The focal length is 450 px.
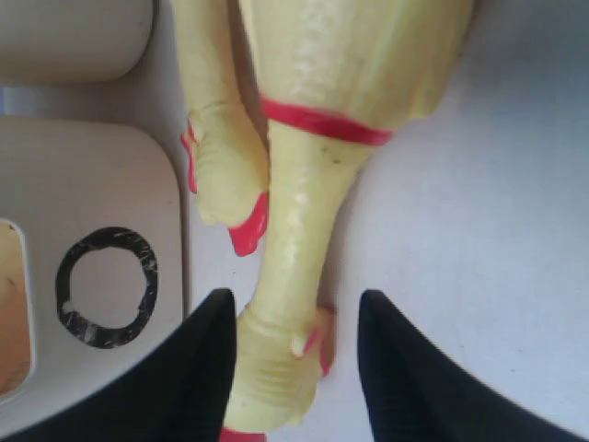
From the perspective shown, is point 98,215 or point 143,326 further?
point 143,326

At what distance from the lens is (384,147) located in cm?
19.4

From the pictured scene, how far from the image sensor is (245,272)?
252 mm

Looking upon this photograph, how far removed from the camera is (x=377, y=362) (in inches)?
3.79

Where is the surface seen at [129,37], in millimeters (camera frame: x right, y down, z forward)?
(-94, -94, 263)

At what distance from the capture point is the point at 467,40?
0.555ft

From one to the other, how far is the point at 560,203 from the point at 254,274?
15.0cm

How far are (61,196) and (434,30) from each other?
175 millimetres

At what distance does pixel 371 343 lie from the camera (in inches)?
3.99

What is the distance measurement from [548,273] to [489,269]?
0.77 inches

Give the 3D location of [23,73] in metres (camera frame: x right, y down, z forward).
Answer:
(-0.142, -0.067, 0.242)

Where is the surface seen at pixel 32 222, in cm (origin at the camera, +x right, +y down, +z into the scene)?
(-11.4, 1.0, 20.0)

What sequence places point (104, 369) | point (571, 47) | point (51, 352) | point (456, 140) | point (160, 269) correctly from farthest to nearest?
1. point (160, 269)
2. point (104, 369)
3. point (51, 352)
4. point (456, 140)
5. point (571, 47)

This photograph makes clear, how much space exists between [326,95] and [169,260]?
163 millimetres

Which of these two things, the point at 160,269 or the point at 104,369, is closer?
the point at 104,369

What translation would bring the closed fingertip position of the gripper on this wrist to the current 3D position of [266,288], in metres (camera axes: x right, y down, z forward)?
(-0.013, 0.004, 0.066)

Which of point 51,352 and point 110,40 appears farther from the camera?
point 110,40

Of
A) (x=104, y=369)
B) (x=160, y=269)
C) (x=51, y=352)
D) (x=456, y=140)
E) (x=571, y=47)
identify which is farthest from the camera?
(x=160, y=269)

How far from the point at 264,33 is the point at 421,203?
9.1 centimetres

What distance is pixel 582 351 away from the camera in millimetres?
156

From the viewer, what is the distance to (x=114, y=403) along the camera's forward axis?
0.068m

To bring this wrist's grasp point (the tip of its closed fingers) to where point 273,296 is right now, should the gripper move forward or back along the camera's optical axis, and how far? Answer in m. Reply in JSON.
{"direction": "forward", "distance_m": 0.064}

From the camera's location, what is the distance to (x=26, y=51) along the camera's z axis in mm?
227

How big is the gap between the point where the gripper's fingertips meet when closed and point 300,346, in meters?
0.076

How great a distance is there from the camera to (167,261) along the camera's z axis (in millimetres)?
267

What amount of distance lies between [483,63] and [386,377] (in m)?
0.125

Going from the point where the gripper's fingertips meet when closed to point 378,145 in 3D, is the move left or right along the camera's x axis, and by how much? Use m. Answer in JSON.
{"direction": "right", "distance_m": 0.029}
